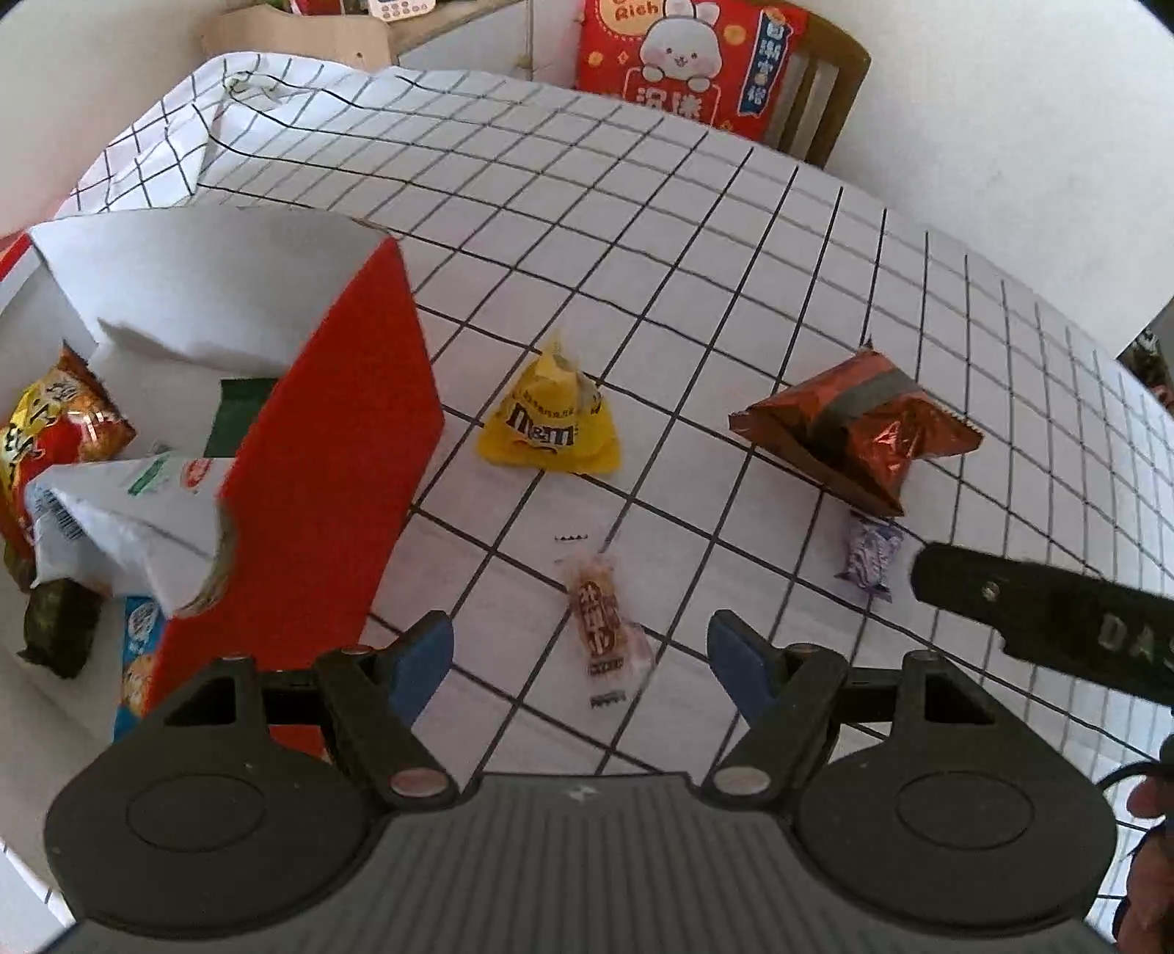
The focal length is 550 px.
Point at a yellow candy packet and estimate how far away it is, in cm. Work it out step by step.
Pixel: (552, 422)
Edge pixels: (510, 390), (619, 464)
Apparent size = sqrt((619 - 510)**2 + (464 - 390)**2) = 132 px
Physical size ~ 5.5 cm
Depth = focal length * physical size / apparent size = 550 * 5.5 / 132 = 22.9 cm
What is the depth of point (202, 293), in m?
0.191
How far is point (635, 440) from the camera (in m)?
0.241
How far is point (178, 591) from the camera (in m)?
0.137
